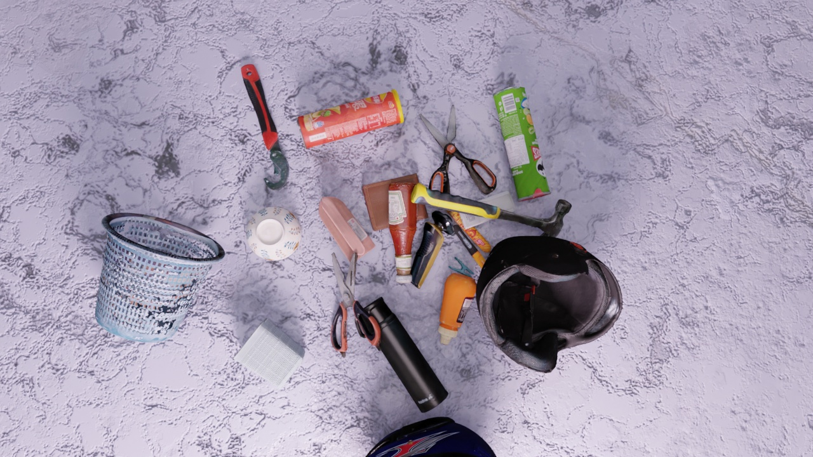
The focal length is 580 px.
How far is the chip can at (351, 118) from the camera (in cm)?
121.1
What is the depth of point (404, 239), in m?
1.160
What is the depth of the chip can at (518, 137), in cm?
122.9
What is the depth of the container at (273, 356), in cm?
117.0
